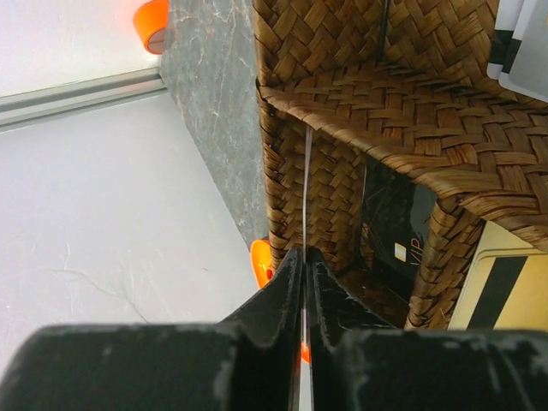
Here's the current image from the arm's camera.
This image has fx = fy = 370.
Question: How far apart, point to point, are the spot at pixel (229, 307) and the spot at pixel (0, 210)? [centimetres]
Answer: 30.6

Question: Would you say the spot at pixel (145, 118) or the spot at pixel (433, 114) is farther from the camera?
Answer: spot at pixel (145, 118)

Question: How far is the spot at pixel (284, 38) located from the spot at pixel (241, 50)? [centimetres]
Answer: 17.4

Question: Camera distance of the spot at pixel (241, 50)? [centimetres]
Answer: 31.0

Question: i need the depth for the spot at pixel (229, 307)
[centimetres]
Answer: 53.2

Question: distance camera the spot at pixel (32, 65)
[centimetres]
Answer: 45.8

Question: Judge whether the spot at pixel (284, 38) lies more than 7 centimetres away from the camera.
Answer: yes

